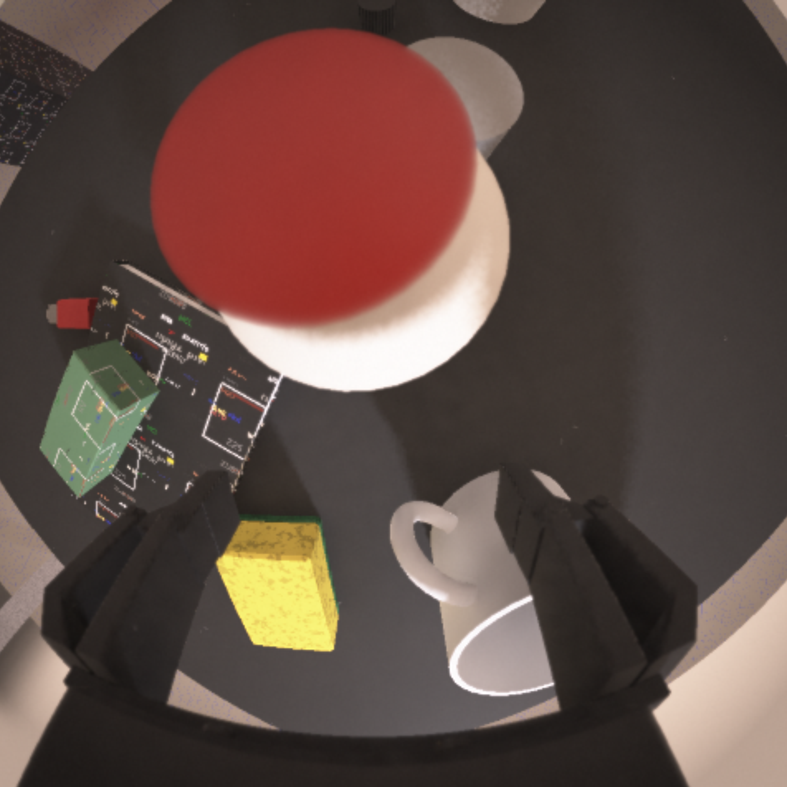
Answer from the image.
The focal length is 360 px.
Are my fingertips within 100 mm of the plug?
No
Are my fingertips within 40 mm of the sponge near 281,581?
No
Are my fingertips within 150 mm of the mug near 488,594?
Yes
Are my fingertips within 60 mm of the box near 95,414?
No
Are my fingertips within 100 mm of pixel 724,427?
No
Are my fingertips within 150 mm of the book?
Yes
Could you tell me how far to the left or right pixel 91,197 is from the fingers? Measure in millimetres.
172 left
